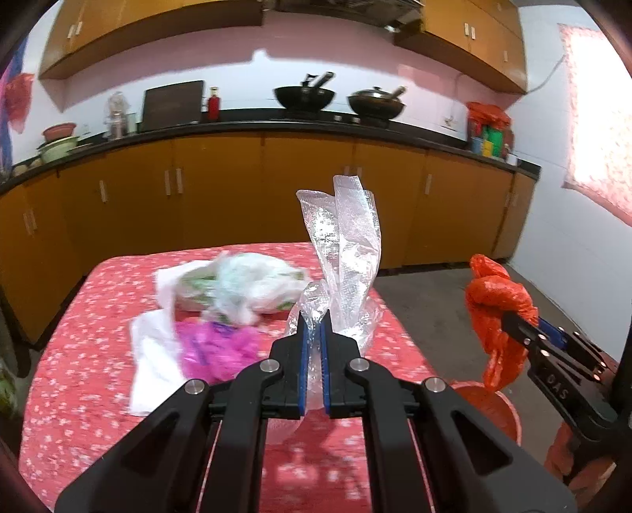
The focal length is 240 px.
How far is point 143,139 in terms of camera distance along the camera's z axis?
2.409 feet

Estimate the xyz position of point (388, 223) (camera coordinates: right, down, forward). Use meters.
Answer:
(0.360, -0.166, 1.168)

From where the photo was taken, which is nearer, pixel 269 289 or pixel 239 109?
pixel 269 289

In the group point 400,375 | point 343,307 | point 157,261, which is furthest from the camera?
point 157,261

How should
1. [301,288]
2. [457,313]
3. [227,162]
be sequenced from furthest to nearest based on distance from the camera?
1. [457,313]
2. [227,162]
3. [301,288]

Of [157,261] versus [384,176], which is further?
[384,176]

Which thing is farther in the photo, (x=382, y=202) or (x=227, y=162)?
(x=382, y=202)

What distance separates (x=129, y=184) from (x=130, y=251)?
338mm

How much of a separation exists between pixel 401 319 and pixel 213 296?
0.976 m

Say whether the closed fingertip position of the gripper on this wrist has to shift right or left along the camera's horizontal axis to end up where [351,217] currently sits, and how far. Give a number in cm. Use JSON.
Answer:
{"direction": "right", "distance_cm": 2.6}

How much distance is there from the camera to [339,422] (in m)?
0.194

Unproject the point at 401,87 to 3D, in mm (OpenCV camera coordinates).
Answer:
(370, -727, 816)

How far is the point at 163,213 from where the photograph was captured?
912mm

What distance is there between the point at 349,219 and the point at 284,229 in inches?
36.45

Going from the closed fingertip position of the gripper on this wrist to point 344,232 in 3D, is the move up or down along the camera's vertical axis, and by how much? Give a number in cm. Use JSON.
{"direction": "up", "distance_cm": 5.1}

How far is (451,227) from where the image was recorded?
1.260 m

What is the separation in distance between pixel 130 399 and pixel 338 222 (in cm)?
28.1

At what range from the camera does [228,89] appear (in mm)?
1149

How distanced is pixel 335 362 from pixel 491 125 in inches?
83.27

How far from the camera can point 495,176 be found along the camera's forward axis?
3.720ft

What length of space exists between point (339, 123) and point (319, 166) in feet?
0.687

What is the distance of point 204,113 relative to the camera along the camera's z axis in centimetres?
117.3

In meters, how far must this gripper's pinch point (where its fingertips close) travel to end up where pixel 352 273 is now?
0.038

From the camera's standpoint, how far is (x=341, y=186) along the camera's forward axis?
0.623 ft

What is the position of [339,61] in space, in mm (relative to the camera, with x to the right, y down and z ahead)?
(149, -1236, 1174)

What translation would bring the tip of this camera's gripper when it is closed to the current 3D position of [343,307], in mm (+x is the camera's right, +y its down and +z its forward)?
(16, -6, 2)

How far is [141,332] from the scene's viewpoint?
0.710 ft
